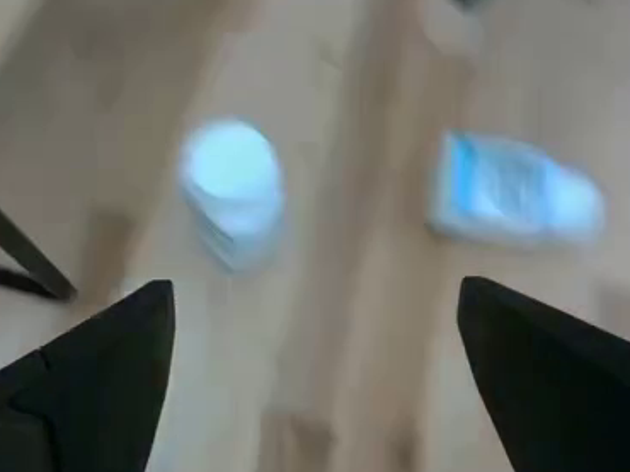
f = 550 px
[INFO] end effector approach distance the white bottle at [232, 178]: 0.138 meters
[INFO] the white bottle at [232, 178] lateral position vs fingertips: Left: 0.025 meters
